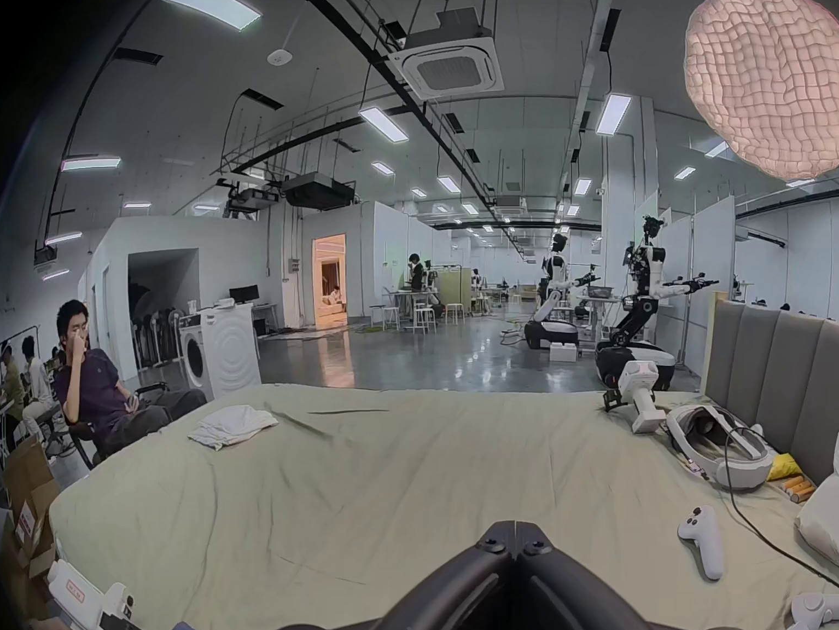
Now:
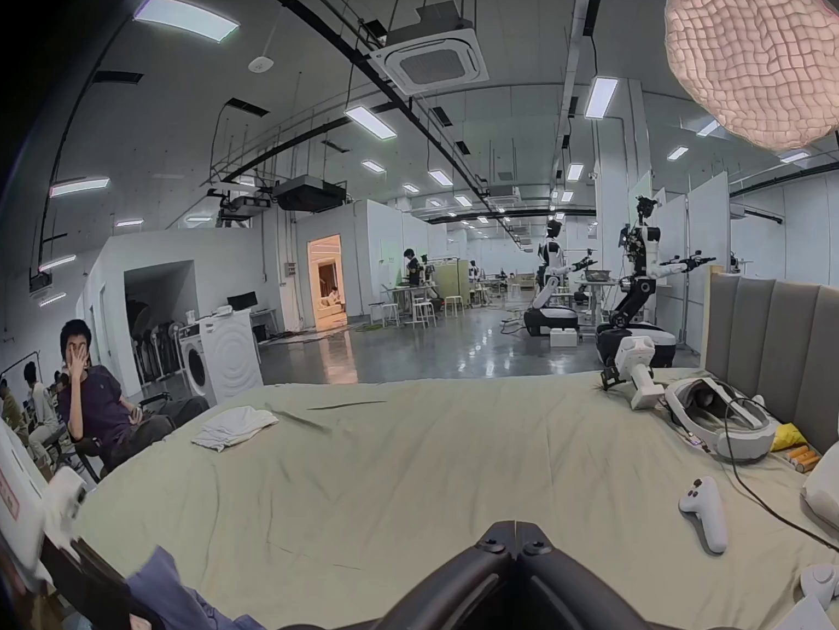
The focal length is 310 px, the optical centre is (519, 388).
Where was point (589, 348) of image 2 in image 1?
[588, 364]
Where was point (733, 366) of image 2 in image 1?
[733, 394]
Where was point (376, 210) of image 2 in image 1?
[382, 212]
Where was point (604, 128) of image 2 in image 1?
[614, 144]
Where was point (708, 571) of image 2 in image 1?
[705, 596]
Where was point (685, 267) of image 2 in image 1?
[688, 289]
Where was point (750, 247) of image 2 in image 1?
[753, 271]
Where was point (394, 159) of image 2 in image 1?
[404, 162]
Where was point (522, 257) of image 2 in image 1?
[524, 268]
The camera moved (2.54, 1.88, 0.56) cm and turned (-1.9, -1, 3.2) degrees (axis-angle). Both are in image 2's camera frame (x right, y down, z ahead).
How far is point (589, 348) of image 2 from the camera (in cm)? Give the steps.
Match in image 1: (588, 364)
Lens distortion: small
Without the rotation = (588, 364) rotated by (1.9, 1, -3.2) degrees = (592, 350)
Shift in x = 592 − 589 = 3 px, too small to triangulate
Depth by eye ≈ 334.0 cm
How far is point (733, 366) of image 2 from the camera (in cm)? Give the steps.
Match in image 1: (733, 394)
Lens distortion: too large to triangulate
Depth by eye ≈ 80.7 cm
